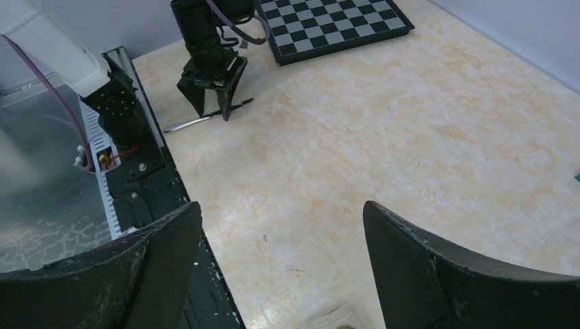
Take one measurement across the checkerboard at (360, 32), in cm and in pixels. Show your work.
True size ≈ 30.5 cm
Endpoints: (272, 32), (408, 32)
Size in the image = 408 - 272 = 136 px
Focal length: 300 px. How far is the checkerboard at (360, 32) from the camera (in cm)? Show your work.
Distance from the camera = focal length * true size / size in the image = 300 * 30.5 / 136 = 67.3 cm
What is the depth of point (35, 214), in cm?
49.9
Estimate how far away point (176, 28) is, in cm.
76.3
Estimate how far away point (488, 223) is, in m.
0.432
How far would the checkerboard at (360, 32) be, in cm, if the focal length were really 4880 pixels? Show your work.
Distance from the camera = focal length * true size / size in the image = 4880 * 30.5 / 136 = 1094.4 cm
